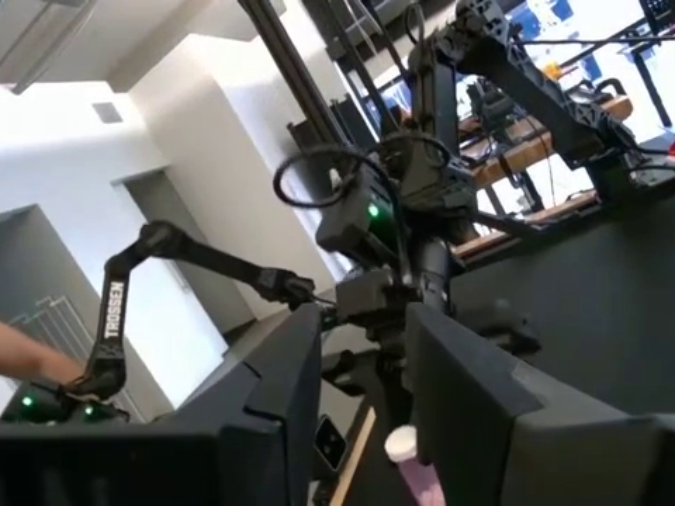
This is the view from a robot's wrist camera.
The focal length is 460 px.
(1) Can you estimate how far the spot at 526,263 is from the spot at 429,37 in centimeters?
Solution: 40
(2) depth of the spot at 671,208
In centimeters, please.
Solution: 64
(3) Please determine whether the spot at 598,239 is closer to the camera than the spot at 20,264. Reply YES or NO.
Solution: YES.
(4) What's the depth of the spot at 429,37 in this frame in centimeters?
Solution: 50
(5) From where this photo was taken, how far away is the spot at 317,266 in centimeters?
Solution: 428
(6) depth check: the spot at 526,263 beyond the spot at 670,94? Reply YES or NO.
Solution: NO.
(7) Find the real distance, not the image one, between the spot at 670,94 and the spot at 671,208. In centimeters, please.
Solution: 369
